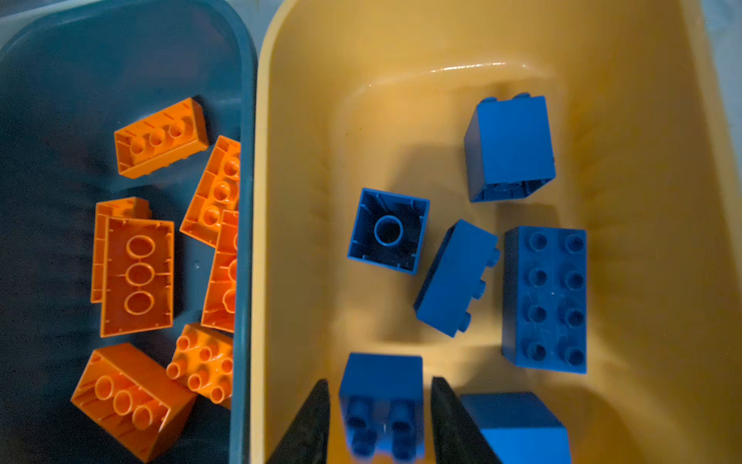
To be in line with the chunky blue plastic brick at (545,294), the fingertips should slide 82 mm to the right.
In this camera frame, the fingers aim at the chunky blue plastic brick at (545,294) once they move up.
The fingertips would draw level with the chunky blue plastic brick at (545,294) after a forward move of 39 mm.
Getting the fingertips onto the yellow tub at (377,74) requires moving 3 mm to the right, 101 mm up and 129 mm forward.
